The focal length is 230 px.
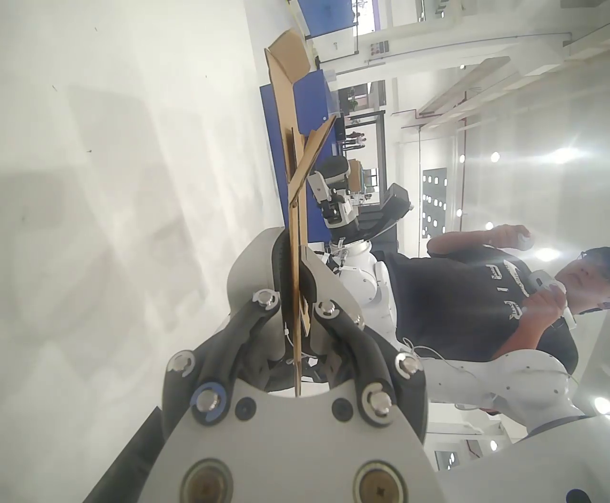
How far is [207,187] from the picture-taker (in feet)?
1.036

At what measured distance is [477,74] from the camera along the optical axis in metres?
4.753

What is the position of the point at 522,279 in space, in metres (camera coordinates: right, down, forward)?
(0.669, 0.083, 0.637)

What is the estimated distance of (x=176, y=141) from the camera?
0.867 feet

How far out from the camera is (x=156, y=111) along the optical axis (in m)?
0.237

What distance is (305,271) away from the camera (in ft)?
0.389

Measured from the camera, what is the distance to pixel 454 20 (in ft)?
12.635

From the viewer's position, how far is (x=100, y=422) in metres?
0.160

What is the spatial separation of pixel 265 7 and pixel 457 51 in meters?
3.964

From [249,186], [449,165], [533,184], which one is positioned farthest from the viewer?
[449,165]

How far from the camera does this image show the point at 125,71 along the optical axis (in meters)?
0.201

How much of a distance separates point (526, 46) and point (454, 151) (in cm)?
296.4

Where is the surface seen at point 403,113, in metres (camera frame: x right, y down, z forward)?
(3.046, -3.929, 6.293)

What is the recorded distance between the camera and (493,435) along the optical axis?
443.5 cm

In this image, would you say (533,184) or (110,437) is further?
(533,184)

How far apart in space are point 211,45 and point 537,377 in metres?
0.808

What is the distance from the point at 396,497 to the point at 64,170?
0.804 ft

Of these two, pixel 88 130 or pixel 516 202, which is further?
pixel 516 202

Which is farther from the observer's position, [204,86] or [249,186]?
[249,186]

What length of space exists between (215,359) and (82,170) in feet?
0.640

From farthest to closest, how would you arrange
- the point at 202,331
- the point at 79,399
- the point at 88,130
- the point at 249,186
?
the point at 249,186, the point at 202,331, the point at 88,130, the point at 79,399

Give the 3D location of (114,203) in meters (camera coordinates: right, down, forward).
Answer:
(-0.157, -0.042, 0.189)

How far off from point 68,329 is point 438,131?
326.46 inches
